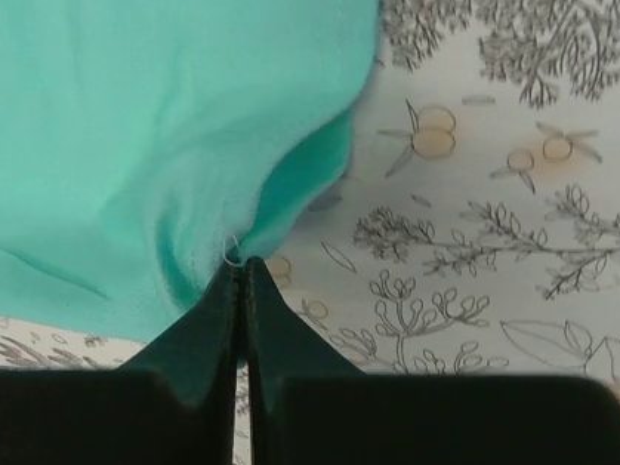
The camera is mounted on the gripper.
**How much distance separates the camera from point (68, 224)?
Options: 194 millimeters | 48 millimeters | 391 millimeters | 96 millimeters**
194 millimeters

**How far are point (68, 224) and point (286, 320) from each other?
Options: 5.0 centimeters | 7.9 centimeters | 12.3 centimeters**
12.3 centimeters

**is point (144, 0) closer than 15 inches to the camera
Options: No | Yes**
Yes

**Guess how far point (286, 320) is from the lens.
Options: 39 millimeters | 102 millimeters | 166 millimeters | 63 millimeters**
102 millimeters

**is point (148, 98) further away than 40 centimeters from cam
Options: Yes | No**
No

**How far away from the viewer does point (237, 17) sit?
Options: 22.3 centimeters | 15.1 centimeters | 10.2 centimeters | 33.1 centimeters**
15.1 centimeters

